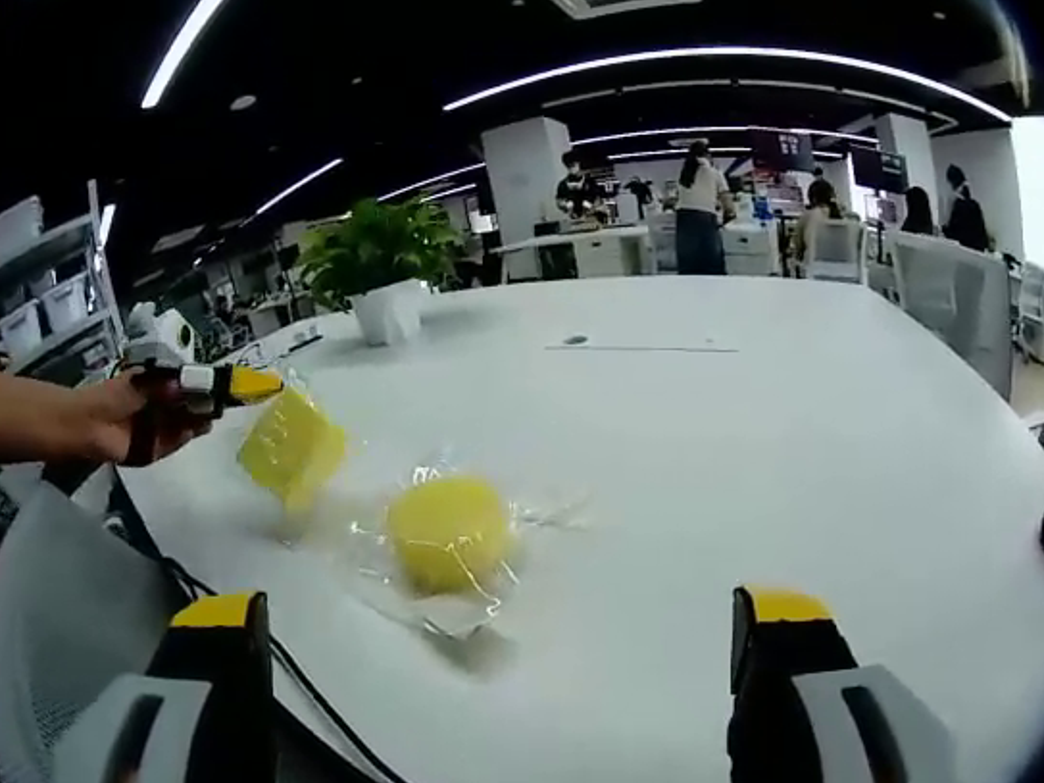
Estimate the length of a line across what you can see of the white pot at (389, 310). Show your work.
Real size ≈ 14.8 cm
Opposite edges: (359, 325), (422, 305)
Apparent size = sqrt((422 - 359)^2 + (325 - 305)^2) = 66 px
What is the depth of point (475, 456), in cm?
38.5
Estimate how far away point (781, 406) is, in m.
0.345
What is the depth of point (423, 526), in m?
0.250
